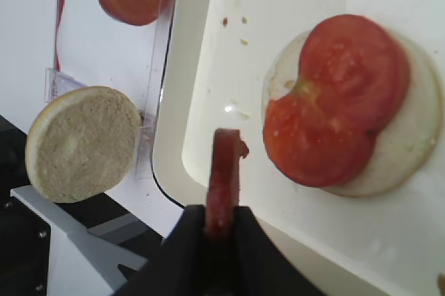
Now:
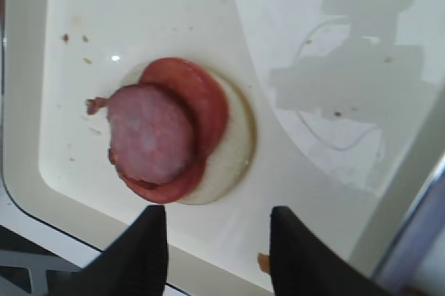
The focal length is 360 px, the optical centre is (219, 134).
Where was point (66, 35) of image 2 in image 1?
[225, 18]
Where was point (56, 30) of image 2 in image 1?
[216, 16]
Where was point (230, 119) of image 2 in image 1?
[412, 83]
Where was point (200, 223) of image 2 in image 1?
[355, 223]
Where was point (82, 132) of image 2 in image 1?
[229, 117]
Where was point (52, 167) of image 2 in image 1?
[194, 156]
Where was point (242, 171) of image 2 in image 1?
[423, 152]
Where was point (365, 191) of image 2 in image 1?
out of view
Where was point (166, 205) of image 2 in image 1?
[314, 199]
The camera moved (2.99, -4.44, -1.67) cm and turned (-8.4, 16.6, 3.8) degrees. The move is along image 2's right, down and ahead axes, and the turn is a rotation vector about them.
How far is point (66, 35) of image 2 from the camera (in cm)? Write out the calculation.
Same point in image 1: (225, 18)
Lens distortion: small
With the camera's turn undone = (225, 18) rotated by (8.4, -16.6, -3.8) degrees = (104, -47)
Shift in y = -47 - 35 = -82 px
Pixels from centre = -47 - 134 = -181 px
Depth = (focal length · move down - pixels from centre · move ahead) / shift = (360 · (-4.44) - (-181) · (-1.67)) / (-82) = (-1598.4 - 302.27) / (-82) = -1900.67 / (-82) = 23.2 cm
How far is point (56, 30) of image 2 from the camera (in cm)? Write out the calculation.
Same point in image 1: (216, 16)
Lens distortion: small
With the camera's turn undone = (216, 16) rotated by (8.4, -16.6, -3.8) degrees = (94, -50)
Shift in y = -50 - 30 = -80 px
Pixels from centre = -50 - 134 = -184 px
Depth = (focal length · move down - pixels from centre · move ahead) / shift = (360 · (-4.44) - (-184) · (-1.67)) / (-80) = (-1598.4 - 307.28) / (-80) = -1905.68 / (-80) = 23.8 cm
